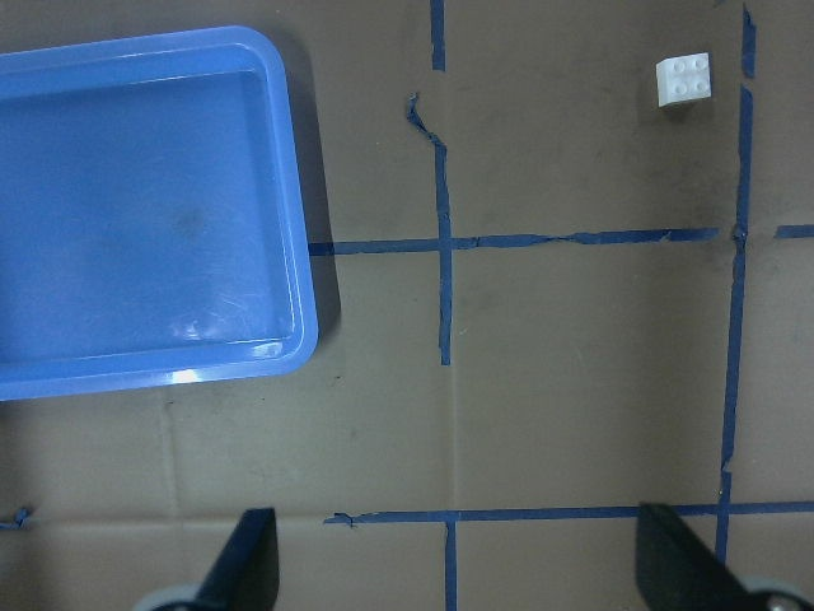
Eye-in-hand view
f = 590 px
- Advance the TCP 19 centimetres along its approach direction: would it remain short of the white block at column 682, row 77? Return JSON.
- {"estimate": true}
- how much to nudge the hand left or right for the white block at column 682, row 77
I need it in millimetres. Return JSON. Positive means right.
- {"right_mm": 188}
